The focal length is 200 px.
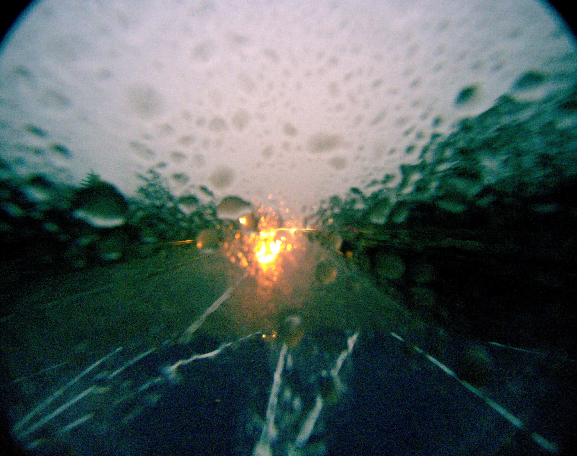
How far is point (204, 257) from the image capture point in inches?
507

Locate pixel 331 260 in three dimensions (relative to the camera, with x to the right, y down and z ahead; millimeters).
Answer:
(2085, 1487, 10031)

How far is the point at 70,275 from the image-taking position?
846 cm

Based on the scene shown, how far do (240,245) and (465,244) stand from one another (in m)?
19.5

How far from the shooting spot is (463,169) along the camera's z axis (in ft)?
113

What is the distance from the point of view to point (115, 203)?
121ft

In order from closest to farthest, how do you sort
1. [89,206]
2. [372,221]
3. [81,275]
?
[81,275] < [89,206] < [372,221]

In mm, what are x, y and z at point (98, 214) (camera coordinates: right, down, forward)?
(-24899, -2087, 26335)

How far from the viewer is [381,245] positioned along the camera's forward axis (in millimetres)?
9405

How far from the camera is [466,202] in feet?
121

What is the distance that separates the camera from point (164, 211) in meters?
37.5

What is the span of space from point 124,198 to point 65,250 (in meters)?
35.8

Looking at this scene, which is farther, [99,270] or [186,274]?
[99,270]

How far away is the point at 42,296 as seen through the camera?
571 cm

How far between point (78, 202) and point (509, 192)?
207ft

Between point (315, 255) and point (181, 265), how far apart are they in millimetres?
7108

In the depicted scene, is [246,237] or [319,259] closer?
[319,259]

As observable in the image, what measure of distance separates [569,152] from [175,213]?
53984 mm

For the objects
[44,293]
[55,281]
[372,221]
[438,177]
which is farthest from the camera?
[372,221]

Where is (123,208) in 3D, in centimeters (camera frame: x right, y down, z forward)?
(-3072, -407, 3752)

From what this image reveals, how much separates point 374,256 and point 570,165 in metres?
31.2

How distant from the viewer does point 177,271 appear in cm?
860

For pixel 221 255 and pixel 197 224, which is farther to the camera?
pixel 197 224
